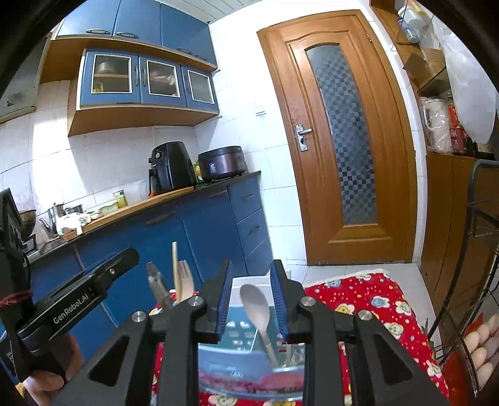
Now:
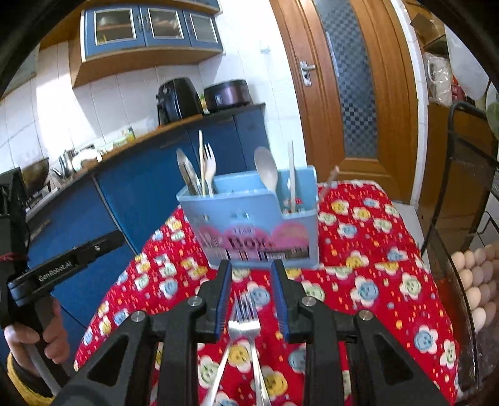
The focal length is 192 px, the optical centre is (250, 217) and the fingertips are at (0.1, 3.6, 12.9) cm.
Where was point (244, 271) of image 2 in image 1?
[230, 399]
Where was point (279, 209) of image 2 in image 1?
[269, 365]
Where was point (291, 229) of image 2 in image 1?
[283, 377]
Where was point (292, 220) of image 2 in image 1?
[283, 372]
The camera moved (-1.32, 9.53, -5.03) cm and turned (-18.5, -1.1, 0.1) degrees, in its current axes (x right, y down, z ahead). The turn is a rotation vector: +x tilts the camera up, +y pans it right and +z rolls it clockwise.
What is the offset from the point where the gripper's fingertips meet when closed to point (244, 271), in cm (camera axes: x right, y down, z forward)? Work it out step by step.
In image 1: (230, 399)
Lens distortion: too large to triangulate
Depth ~ 28.2 cm
Right of the camera ~ -0.9 cm
Down from the camera ~ 8.2 cm
From the fingertips = (right, down, depth) - fingertips = (-0.9, 8.2, 28.2) - (0.1, 3.6, 12.9) = (-1.0, 4.6, 15.3) cm
Would closing now pinch that exact spot? no
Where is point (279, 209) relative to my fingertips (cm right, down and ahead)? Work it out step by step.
In image 1: (269, 365)
Lens distortion: too large to triangulate
Depth ~ 22.3 cm
Right of the camera = (x - centre x) * depth / focal length = (279 - 250) * 22.3 / 192 = 3.4 cm
Down from the camera = (y - centre y) * depth / focal length = (209 - 217) * 22.3 / 192 = -0.9 cm
From the fingertips = (right, down, depth) - fingertips = (3.4, -0.9, 22.3) - (0.1, 3.6, 12.9) = (3.3, -4.5, 9.4) cm
Would closing now pinch that exact spot? no
